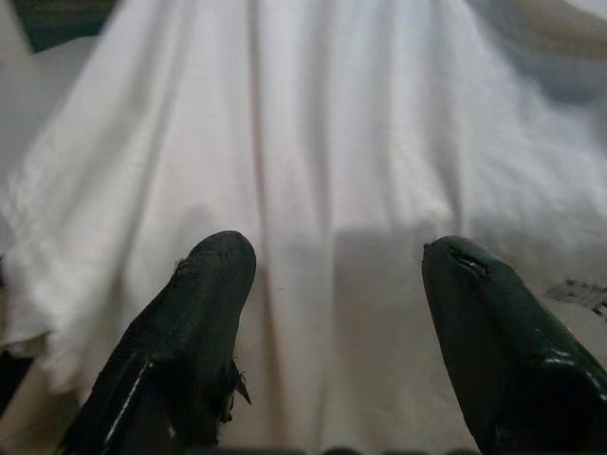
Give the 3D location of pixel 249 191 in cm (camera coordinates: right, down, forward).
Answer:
(-2.0, -1.4, 13.8)

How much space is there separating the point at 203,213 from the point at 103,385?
0.284 ft

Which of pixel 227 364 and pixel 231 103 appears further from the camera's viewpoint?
pixel 231 103

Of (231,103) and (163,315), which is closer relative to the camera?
(163,315)

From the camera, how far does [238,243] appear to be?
89 millimetres

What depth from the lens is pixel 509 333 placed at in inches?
2.50

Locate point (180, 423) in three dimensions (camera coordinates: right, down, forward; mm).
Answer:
(-21, 32, 63)

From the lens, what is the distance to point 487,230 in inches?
5.11

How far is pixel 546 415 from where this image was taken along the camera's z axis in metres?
0.058

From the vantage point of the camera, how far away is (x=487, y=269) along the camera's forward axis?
7.4cm

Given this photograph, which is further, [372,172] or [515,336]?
[372,172]

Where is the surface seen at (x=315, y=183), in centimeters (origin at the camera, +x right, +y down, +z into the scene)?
(0.3, -1.6, 13.3)

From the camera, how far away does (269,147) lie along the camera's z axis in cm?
13.6

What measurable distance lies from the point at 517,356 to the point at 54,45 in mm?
1104

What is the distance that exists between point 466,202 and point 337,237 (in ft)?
0.151

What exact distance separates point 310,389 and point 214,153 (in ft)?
0.305

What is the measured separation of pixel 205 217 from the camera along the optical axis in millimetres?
137

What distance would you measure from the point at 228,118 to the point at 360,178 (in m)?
0.056

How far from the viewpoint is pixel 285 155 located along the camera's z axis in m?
0.136

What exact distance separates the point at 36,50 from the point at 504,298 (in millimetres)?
1098

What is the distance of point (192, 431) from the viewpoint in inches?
2.51
